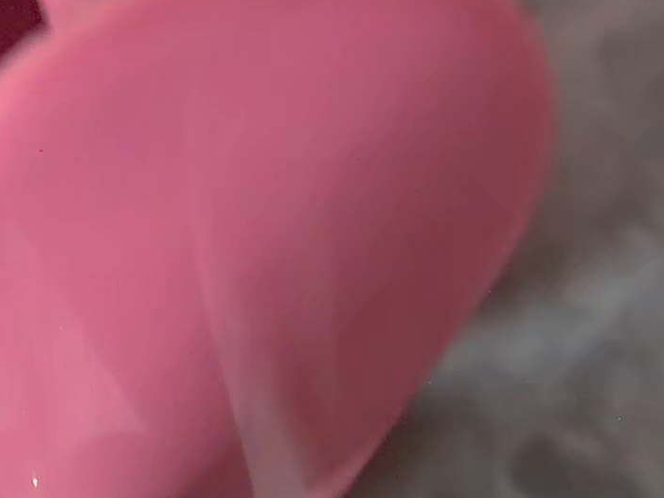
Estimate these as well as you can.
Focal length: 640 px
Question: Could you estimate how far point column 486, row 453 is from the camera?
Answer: 0.077 m

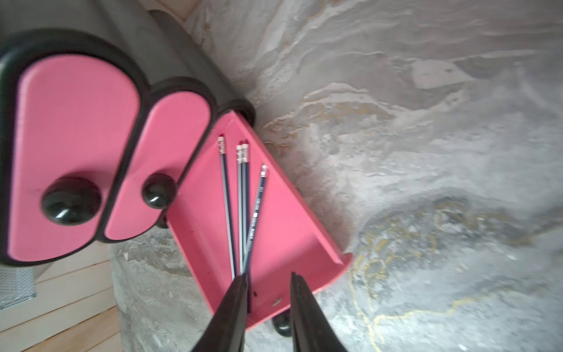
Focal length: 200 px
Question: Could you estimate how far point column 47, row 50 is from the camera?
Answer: 0.088 m

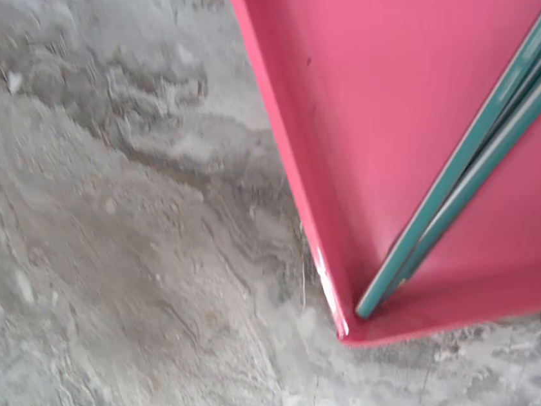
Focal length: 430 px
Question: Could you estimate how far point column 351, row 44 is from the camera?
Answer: 0.168 m

